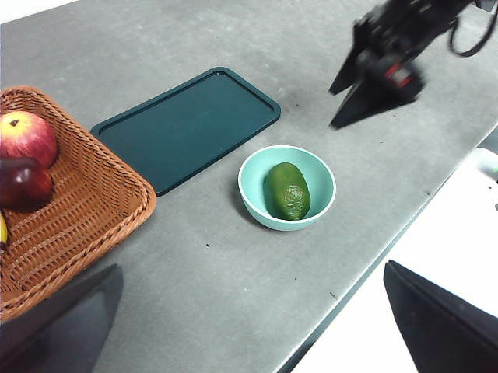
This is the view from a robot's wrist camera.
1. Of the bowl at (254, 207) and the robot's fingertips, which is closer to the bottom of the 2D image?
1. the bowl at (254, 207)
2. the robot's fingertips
2. the robot's fingertips
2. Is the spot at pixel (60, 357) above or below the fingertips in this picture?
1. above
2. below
2. below
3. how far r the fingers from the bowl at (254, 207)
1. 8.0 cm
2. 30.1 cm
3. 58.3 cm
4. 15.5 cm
2. 30.1 cm
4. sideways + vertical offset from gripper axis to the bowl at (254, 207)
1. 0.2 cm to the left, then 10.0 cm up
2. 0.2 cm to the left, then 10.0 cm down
2. 0.2 cm to the left, then 10.0 cm down
